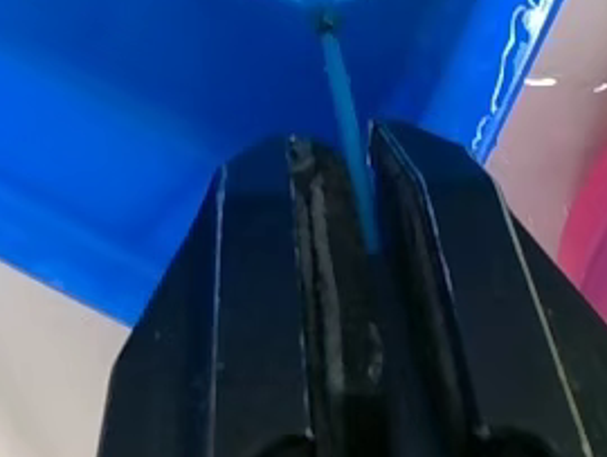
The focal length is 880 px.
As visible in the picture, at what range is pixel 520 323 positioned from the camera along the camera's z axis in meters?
0.065

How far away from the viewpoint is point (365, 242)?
0.077m

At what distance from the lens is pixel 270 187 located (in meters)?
0.076

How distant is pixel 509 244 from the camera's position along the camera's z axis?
0.070m

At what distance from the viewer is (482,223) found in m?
0.071

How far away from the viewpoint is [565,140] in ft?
0.616

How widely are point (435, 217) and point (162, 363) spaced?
0.024 meters

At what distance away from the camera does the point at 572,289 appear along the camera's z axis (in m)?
0.068

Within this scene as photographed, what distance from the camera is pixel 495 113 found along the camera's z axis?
0.123m

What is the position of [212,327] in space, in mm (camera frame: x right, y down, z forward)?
(-6, 7, 64)

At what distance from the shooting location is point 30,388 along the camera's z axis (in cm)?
23.4

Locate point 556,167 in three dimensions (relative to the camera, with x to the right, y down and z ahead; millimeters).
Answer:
(54, -13, 189)

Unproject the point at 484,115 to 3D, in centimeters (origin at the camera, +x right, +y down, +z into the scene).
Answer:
(2.5, -1.6, 12.2)
